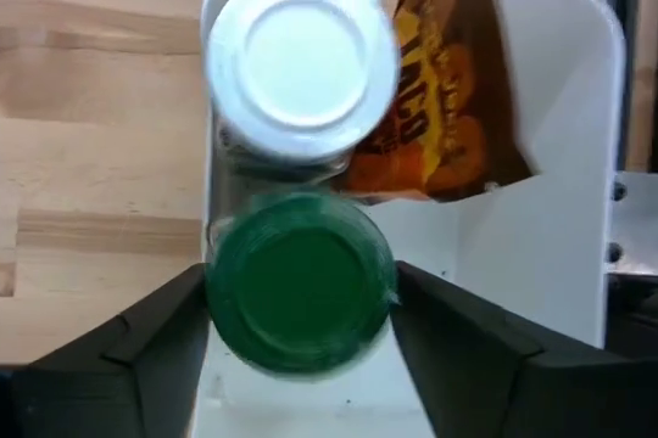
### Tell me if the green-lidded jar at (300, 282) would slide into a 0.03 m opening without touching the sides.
Nope.

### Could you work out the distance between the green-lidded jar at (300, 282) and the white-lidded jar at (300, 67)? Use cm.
4.9 cm.

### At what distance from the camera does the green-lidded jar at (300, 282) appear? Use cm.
9.0 cm.

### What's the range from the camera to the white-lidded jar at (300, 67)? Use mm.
90 mm.

